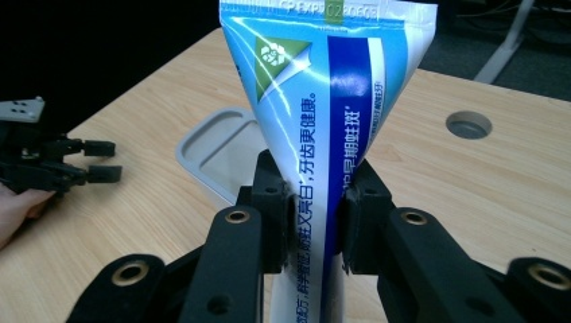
I want the one farther from the camera, point [139, 225] or point [337, 58].
=> point [139, 225]
At what distance from the camera does point [282, 232] appear, in cm?
=> 7.7
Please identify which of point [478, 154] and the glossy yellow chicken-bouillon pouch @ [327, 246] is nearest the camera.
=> can't see any glossy yellow chicken-bouillon pouch
Judging from the image, how far is the tube @ [323, 121] from point [337, 112], in cm?
=> 0.4
